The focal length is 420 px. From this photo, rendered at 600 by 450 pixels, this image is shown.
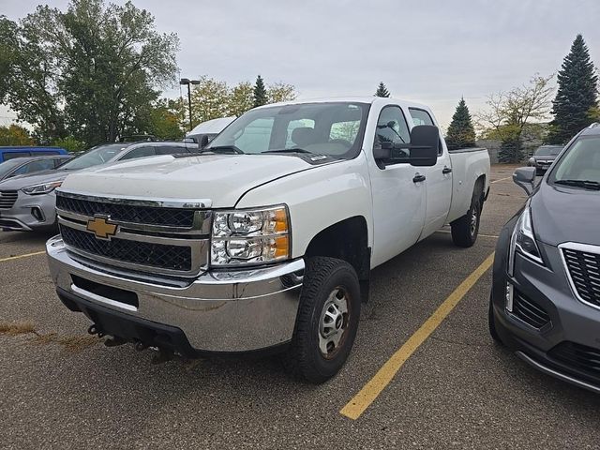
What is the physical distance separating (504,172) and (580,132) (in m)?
24.2

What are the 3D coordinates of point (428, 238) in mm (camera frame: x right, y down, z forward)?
(2041, 215, 6621)

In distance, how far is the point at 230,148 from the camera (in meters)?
3.48

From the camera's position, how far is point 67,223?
266 cm

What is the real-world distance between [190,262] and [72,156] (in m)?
9.41

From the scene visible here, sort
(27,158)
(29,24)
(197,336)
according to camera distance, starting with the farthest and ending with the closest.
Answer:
(29,24) > (27,158) > (197,336)

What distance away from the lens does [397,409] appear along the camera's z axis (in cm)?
240

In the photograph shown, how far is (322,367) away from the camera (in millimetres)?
2533

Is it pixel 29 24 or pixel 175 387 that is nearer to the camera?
pixel 175 387

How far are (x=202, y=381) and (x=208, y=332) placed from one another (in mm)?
842

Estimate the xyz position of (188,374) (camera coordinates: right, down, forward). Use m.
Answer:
(-0.74, 1.00, 2.79)

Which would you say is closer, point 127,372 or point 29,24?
point 127,372

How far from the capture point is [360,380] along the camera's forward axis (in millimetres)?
2684

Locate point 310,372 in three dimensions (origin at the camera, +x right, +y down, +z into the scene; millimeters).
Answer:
(64, 874, 2475)

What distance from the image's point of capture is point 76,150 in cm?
3052

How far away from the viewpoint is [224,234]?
80.8 inches

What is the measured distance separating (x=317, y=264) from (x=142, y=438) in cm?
132

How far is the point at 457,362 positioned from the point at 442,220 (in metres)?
2.08

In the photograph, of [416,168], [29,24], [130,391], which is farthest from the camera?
[29,24]

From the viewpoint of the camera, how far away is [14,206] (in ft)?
21.6

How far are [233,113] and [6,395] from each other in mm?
37082

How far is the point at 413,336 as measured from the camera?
3.29 metres

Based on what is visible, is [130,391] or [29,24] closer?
[130,391]
